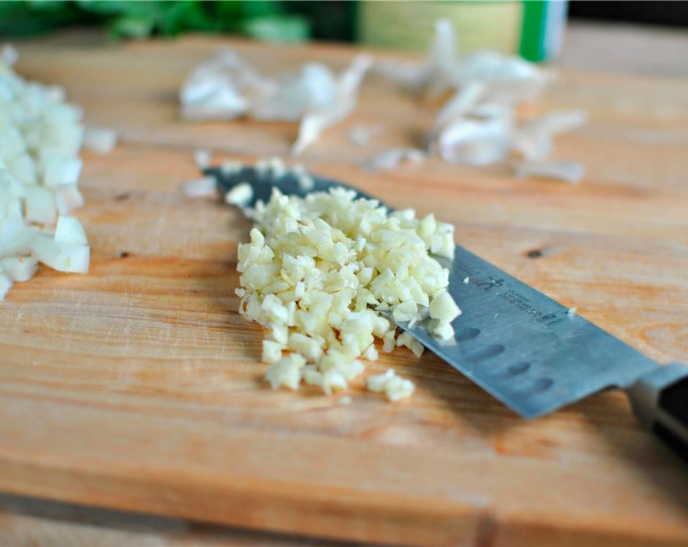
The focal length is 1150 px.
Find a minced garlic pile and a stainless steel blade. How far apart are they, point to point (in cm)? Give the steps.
Minced garlic pile: at (342, 287), depth ≈ 35.1 cm
Stainless steel blade: at (504, 329), depth ≈ 34.3 cm
Gap across the image ≈ 5.0 cm
Depth gap = 35.1 - 34.3 = 0.8 cm
Straight-line distance = sqrt(gap across the image^2 + depth gap^2) = sqrt(5.0^2 + 0.8^2) = 5.1 cm
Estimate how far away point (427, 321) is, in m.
0.35
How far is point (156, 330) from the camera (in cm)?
35.5
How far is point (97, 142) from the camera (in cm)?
47.0
